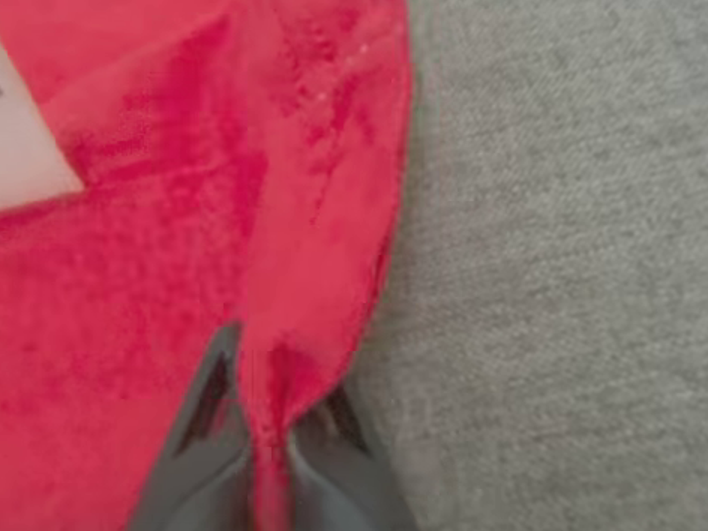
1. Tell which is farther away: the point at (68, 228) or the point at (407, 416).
the point at (68, 228)
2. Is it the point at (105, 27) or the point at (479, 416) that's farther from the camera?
the point at (105, 27)
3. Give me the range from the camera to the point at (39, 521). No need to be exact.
95 millimetres
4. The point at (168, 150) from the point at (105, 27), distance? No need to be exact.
38 millimetres
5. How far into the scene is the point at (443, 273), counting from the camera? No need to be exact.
104 millimetres
